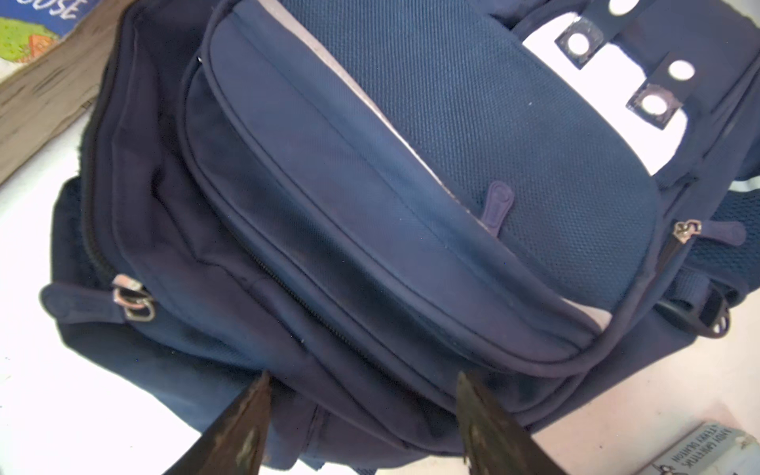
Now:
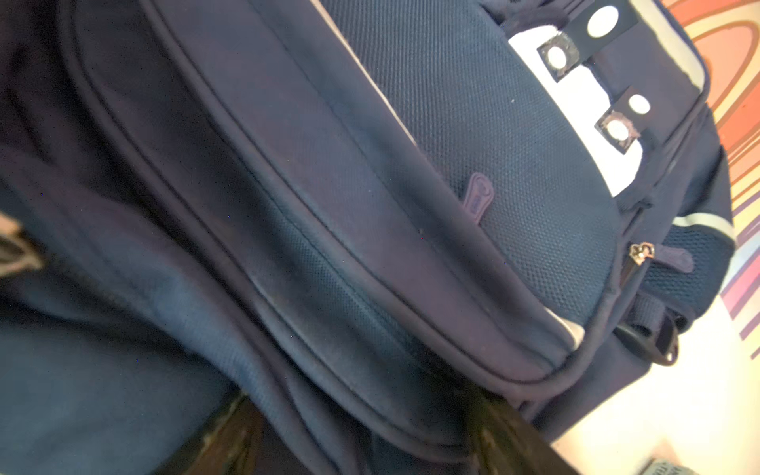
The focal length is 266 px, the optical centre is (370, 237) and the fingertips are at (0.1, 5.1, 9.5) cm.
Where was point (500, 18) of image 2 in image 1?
[513, 21]
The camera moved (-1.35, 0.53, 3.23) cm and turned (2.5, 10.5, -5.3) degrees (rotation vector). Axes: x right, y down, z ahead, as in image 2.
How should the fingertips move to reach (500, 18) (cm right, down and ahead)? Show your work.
Same point in image 1: (513, 21)
Lens distortion: small
Without the rotation = (513, 21) rotated by (-2.5, -10.5, 5.3) degrees = (468, 66)
Shift in y = 66 - 18 = 48 px
Pixels from centre = 66 - 237 = -171 px
Depth = (focal length * move down - pixels from centre * move ahead) / shift = (266 * 0.53 - (-171) * 3.23) / 48 = (140.98 - (-552.33)) / 48 = 693.31 / 48 = 14.4 cm
Right of the camera ~ 7.1 cm
Down from the camera ~ -11.1 cm
From the fingertips = (right, down, depth) - fingertips = (7.1, -11.1, 14.4) - (0.1, 5.1, 9.5) = (7.0, -16.2, 4.9) cm
If I closed now, would that point be between the fingertips? no
